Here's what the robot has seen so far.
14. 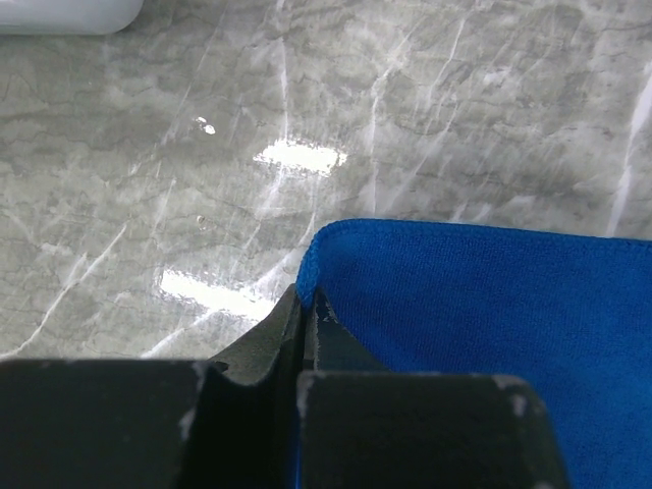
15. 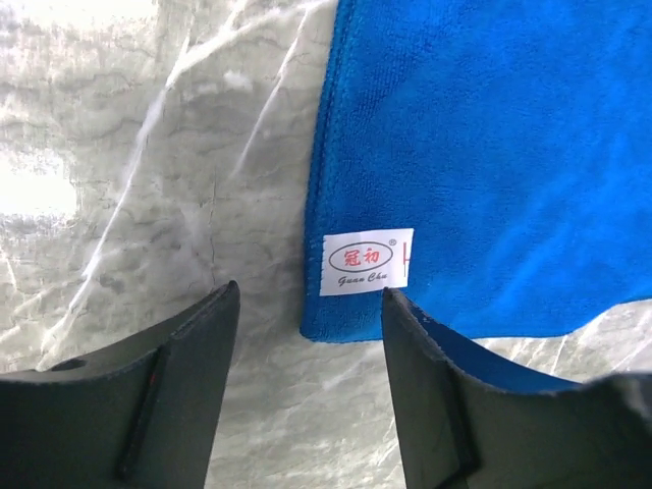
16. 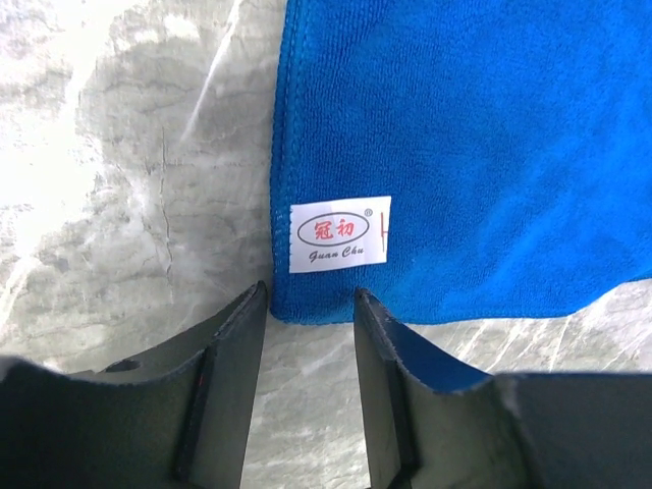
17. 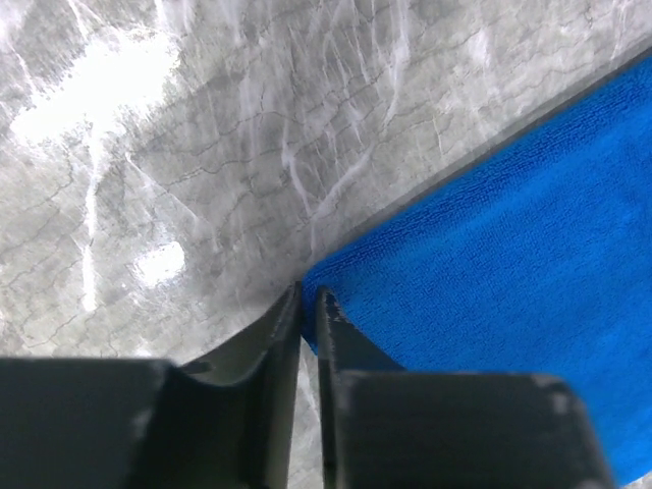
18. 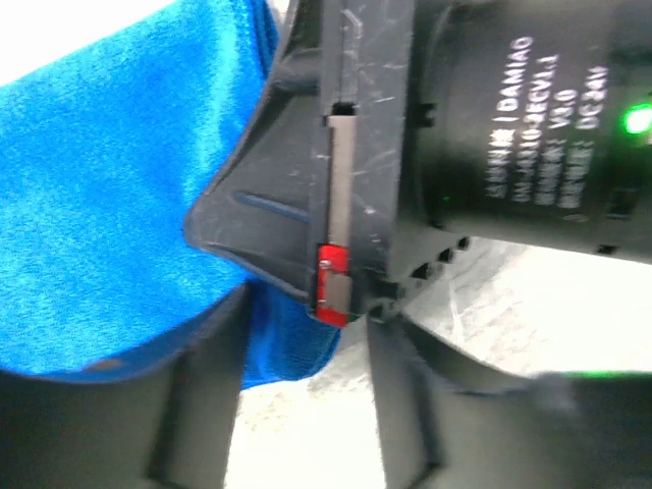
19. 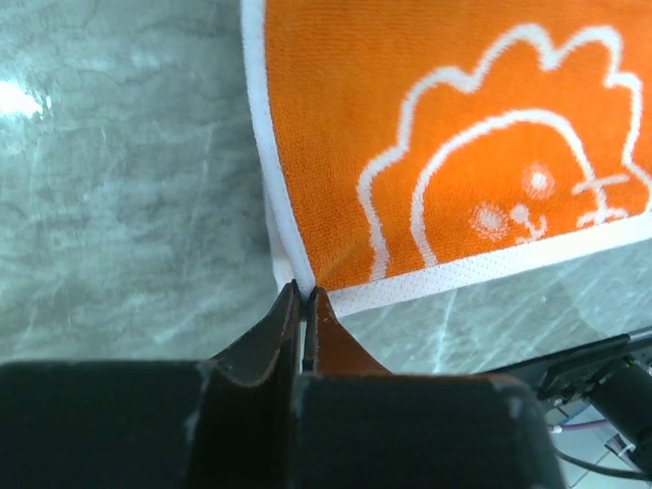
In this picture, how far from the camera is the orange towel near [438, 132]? 16 cm
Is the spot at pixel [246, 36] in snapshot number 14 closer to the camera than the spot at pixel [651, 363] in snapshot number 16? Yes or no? yes
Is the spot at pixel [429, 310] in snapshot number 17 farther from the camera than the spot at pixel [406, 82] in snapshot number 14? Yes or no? yes
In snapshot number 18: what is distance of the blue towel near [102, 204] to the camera 16 cm
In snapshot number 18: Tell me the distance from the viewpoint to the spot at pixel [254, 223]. 13 cm
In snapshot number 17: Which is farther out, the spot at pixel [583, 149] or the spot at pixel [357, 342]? the spot at pixel [583, 149]
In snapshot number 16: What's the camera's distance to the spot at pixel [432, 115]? 14 cm
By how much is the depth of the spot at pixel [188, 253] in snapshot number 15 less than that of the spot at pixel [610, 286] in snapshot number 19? 18 cm
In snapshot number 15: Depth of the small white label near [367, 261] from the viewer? 17 cm
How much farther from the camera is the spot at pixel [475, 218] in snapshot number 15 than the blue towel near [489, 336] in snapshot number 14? 3 cm
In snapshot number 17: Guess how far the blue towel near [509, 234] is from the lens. 16 cm
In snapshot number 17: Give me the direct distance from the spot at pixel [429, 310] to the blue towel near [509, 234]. 4 cm
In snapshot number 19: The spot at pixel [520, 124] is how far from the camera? 17 cm
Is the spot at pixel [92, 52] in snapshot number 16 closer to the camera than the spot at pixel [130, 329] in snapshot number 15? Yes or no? yes
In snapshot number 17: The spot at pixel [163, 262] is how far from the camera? 14 cm
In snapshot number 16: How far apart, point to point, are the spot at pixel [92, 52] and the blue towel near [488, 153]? 14 cm
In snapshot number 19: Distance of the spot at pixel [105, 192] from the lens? 13 cm
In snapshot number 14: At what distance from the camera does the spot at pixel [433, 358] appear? 15 cm
